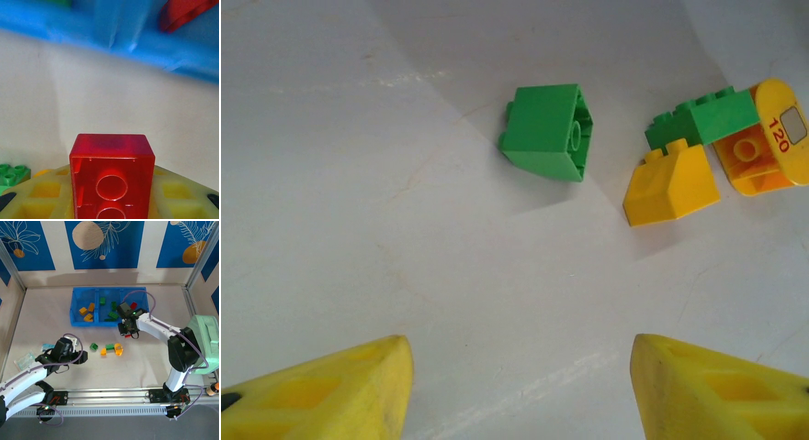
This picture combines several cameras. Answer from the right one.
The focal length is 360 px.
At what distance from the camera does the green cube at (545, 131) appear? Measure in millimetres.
Roughly 148 millimetres.
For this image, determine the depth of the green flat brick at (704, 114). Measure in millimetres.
About 175 millimetres.
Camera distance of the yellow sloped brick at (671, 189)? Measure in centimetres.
Close to 16.1 centimetres.
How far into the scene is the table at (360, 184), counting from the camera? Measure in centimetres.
14.1 centimetres, roughly.
